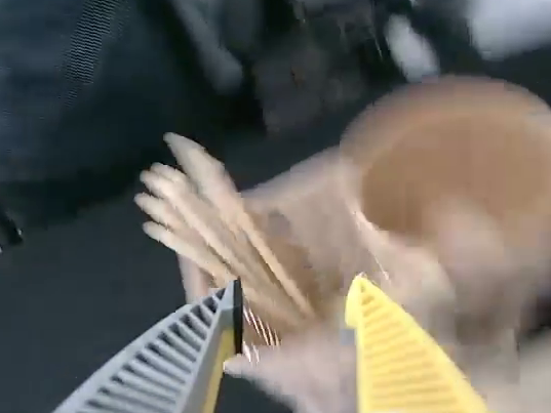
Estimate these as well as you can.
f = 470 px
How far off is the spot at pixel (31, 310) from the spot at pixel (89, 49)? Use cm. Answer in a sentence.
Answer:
From the spot at pixel (89, 49) to the spot at pixel (31, 310) it is 28 cm.
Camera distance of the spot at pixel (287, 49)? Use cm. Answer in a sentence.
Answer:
The camera depth at the spot at pixel (287, 49) is 138 cm.
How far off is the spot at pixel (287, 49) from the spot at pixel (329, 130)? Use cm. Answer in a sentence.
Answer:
The straight-line distance between the spot at pixel (329, 130) and the spot at pixel (287, 49) is 104 cm.
